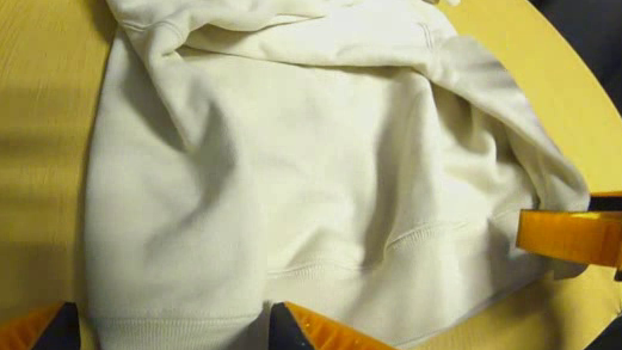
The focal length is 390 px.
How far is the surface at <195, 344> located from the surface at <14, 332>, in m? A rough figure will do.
About 0.06m
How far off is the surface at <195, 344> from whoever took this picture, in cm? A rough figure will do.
About 12cm
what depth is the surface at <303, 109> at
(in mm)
About 208mm
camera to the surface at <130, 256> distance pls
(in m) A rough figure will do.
About 0.13m
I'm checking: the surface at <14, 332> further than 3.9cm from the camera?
Yes
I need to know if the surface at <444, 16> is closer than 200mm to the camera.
No
